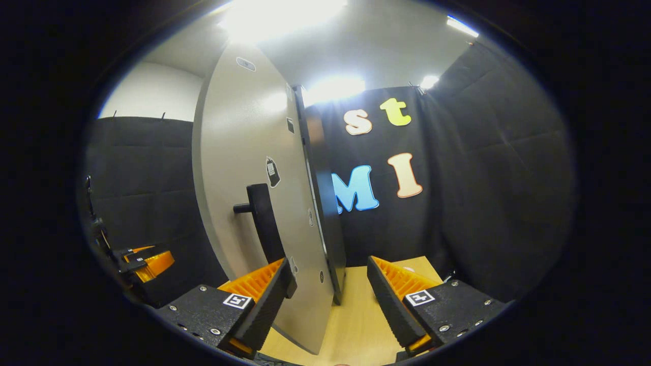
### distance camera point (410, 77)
95.8 centimetres

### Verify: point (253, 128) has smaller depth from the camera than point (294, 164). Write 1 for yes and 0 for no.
1

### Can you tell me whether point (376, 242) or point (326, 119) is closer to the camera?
point (376, 242)

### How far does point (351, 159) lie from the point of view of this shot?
104.3 centimetres

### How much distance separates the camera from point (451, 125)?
72.9 centimetres

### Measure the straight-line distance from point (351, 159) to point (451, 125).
74.2 centimetres

